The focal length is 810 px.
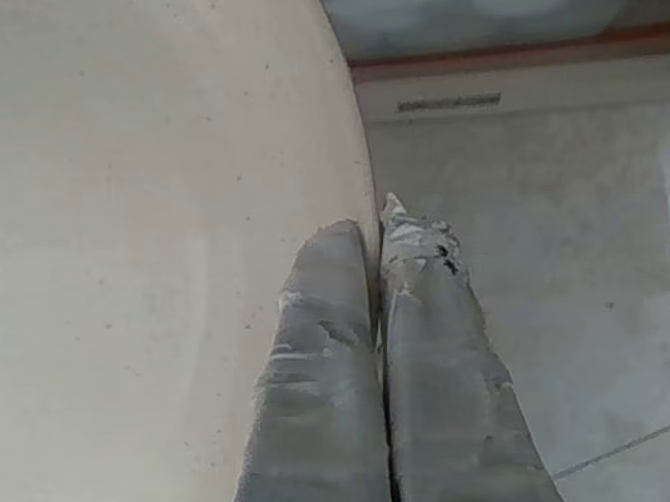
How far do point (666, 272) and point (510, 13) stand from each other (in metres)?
0.258

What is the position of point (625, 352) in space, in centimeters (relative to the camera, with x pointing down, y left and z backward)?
(7.9, -22.4, -63.0)

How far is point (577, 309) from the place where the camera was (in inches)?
25.10

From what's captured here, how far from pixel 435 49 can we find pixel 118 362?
42.6 cm

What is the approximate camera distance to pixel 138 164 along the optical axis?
6.53 inches

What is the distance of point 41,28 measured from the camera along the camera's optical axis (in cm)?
17.0

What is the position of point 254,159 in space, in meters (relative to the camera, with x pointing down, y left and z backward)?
(-0.017, 0.015, -0.154)

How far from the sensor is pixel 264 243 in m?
0.154

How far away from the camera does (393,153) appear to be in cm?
66.3

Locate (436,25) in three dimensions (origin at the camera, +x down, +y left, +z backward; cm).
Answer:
(-13.9, -6.2, -50.8)

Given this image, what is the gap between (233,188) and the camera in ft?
0.515

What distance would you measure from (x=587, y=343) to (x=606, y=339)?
14mm

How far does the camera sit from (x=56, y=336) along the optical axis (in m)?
0.171

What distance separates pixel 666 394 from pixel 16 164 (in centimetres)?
56.9

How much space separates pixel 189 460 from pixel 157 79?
3.02 inches

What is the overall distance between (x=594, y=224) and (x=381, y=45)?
0.230 meters

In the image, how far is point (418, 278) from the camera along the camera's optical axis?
0.114 meters

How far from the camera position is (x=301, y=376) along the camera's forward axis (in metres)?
0.099

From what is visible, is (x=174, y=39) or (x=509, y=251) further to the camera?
(x=509, y=251)

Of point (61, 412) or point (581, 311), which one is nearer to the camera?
point (61, 412)

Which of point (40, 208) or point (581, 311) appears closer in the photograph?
point (40, 208)
